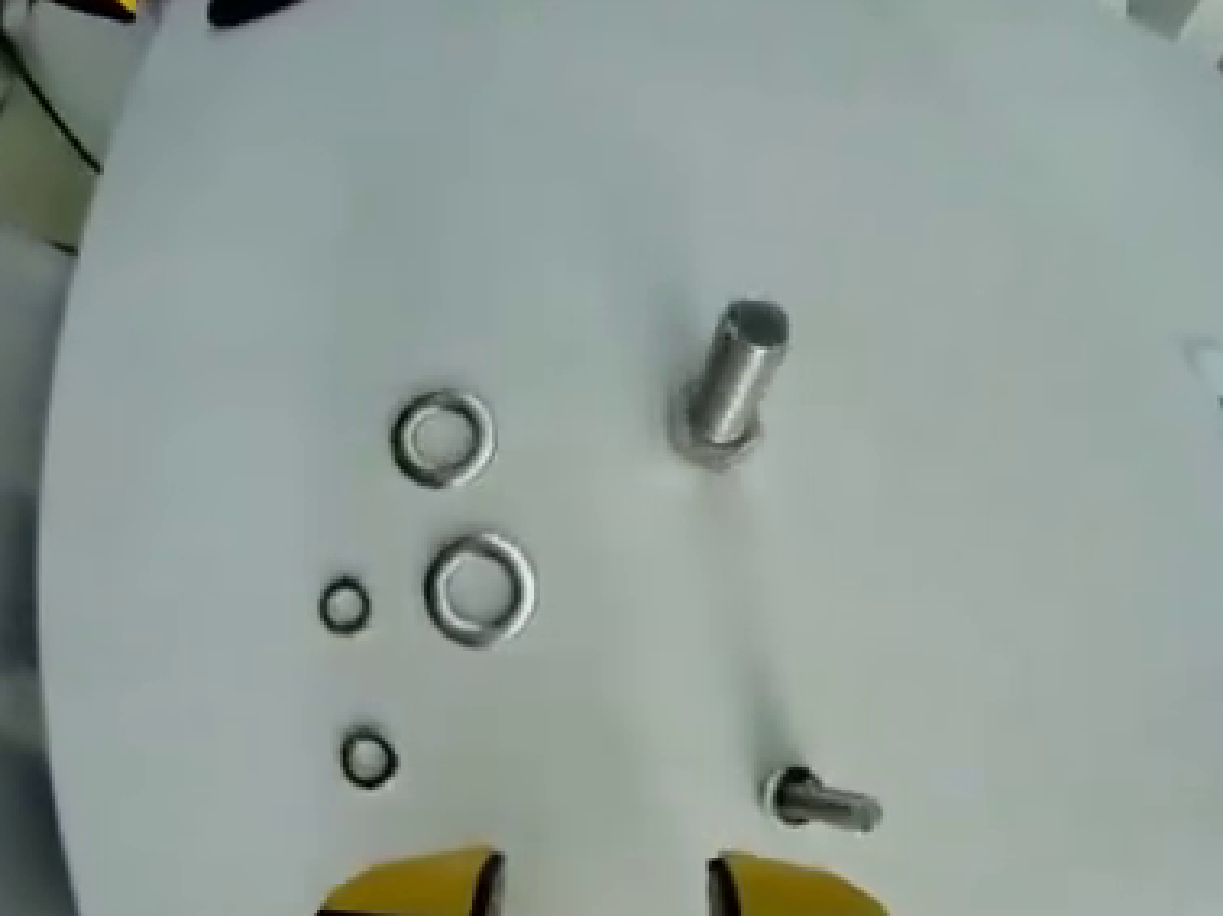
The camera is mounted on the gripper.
Query: Does the small washer located at (444, 402) span less than 3 inches in width?
Result: Yep
Query: Relative position in the image: is the small washer located at (444, 402) right or left of the large bolt located at (719, 432)?
Result: left
